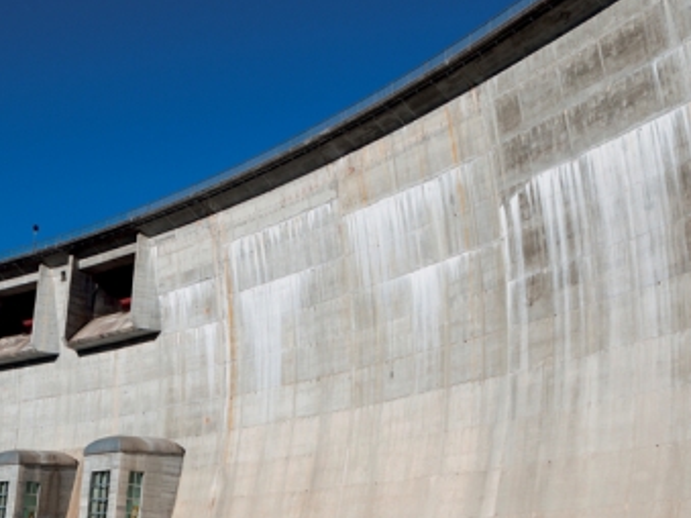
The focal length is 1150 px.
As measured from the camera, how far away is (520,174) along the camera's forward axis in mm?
30119

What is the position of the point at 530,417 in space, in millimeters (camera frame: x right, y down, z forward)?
(4644, 3952, 28493)

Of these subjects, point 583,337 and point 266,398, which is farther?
point 266,398

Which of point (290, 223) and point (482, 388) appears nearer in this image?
point (482, 388)

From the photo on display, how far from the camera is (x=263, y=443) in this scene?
128ft

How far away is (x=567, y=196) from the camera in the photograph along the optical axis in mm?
28595

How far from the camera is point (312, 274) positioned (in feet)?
124

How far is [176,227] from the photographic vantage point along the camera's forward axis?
44348 millimetres

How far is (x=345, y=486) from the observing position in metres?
34.3

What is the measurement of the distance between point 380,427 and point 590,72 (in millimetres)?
12246

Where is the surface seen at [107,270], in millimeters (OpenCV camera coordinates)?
(-10016, 497, 49143)

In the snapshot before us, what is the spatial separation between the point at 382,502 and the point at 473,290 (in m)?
6.65

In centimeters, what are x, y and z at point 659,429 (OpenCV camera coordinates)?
(686, 372, 2474)

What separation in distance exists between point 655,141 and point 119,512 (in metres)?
23.8

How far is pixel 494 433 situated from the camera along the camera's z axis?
29645mm

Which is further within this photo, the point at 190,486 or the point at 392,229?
the point at 190,486

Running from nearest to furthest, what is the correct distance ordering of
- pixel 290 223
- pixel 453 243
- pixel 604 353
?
pixel 604 353 → pixel 453 243 → pixel 290 223

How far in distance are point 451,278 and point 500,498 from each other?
671cm

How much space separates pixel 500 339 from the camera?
1188 inches

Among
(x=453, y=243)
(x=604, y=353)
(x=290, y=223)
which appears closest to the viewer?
(x=604, y=353)

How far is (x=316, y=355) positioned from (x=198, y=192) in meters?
8.71

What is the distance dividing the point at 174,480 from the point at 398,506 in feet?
42.2

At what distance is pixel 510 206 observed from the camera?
30.4 m
